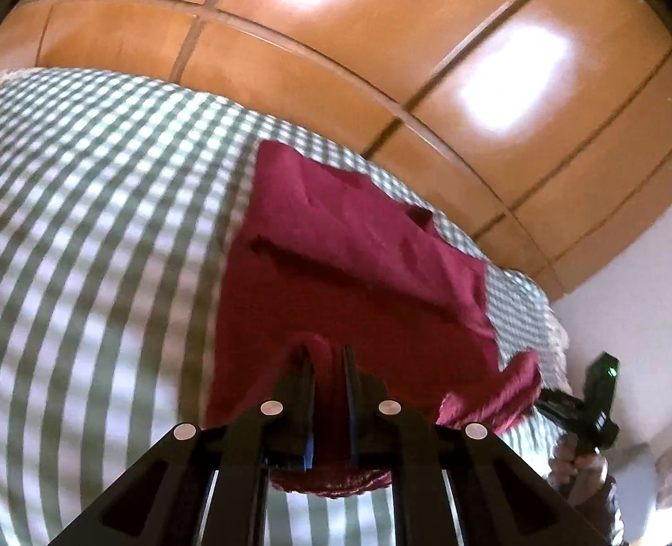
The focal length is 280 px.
**Can you estimate how far the glossy wooden panelled wall near x=375, y=49 is from the dark red garment near x=356, y=272? Answer in cm.**
approx. 38.2cm

**Assess if the glossy wooden panelled wall near x=375, y=49 is at a larger distance from the camera than the dark red garment near x=356, y=272.**
yep

**How much distance lies between pixel x=263, y=283 and pixel x=145, y=225, point to point? Answer in cm.**
approx. 11.5cm

**What is the distance between the camera and pixel x=263, y=228? Answer in cm.**
approx. 24.3cm

**What's the range from the camera to pixel x=295, y=292? Answer in cm.**
approx. 23.7cm

**Which sits further from the lens, pixel x=263, y=283 or pixel x=462, y=250?**
pixel x=462, y=250

